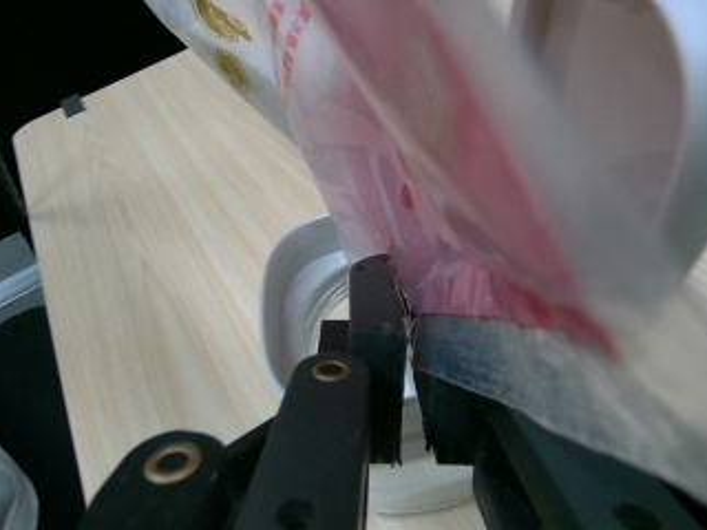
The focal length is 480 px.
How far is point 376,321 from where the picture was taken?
0.084 m

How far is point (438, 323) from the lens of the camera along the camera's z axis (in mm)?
85

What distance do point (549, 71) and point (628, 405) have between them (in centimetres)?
6.1

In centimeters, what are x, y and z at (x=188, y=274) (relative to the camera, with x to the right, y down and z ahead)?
(-10.6, 0.6, 30.9)

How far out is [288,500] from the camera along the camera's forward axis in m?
0.050

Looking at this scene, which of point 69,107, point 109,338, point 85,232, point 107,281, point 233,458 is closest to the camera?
point 233,458

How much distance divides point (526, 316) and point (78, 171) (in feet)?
1.472

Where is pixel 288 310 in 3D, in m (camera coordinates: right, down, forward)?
(-0.019, 0.013, 0.143)

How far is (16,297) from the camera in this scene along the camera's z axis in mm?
1236

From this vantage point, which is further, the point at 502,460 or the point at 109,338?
the point at 109,338

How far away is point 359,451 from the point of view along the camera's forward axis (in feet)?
0.188

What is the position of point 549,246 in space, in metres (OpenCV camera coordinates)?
(0.027, -0.003, 0.066)

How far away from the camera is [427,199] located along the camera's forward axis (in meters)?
0.085

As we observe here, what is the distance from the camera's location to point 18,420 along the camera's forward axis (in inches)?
13.98

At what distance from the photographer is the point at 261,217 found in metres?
0.331

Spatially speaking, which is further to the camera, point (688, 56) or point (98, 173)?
point (98, 173)

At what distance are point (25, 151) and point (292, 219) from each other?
12.76 inches

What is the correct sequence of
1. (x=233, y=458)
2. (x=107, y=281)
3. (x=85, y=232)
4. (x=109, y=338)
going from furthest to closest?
(x=85, y=232), (x=107, y=281), (x=109, y=338), (x=233, y=458)

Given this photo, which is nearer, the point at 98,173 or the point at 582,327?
the point at 582,327

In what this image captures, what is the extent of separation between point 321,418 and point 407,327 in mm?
32

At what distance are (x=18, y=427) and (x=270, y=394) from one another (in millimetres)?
238

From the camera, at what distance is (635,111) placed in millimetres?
68

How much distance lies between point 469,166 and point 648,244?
27mm
